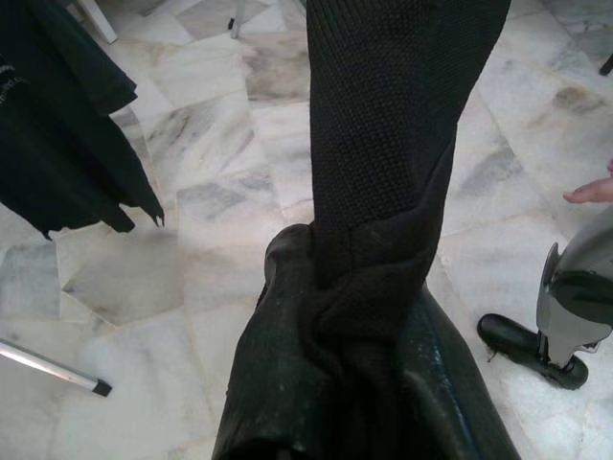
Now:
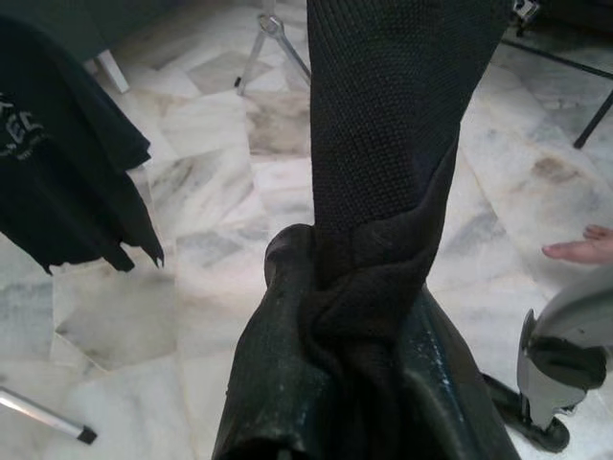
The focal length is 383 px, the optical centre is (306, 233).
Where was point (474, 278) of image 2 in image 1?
[489, 218]
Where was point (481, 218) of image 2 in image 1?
[496, 156]
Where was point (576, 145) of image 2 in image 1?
[602, 71]
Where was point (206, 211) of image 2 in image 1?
[206, 162]
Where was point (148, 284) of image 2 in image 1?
[151, 239]
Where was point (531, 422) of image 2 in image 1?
[548, 360]
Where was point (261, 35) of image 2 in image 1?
out of view
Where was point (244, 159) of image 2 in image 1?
[243, 106]
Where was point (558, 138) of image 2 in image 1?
[583, 65]
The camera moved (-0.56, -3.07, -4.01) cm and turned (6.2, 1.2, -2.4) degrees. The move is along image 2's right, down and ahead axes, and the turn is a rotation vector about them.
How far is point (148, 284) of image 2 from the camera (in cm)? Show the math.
Same point in image 1: (151, 239)
Lens distortion: small
Corrected for the turn = (151, 239) rotated by (-6.2, -1.2, 2.4) degrees = (140, 274)
Disparity in y = 274 - 284 = -10 px
Pixels from centre = 274 - 233 = 41 px
Depth = (focal length * move down - pixels from centre * move ahead) / disparity = (383 * (-3.07) - 41 * (-4.01)) / (-10) = (-1175.81 - (-164.41)) / (-10) = -1011.4 / (-10) = 101.1 cm
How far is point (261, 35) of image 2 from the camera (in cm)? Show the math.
Same point in image 1: out of view, so can't triangulate
Depth: about 110.5 cm
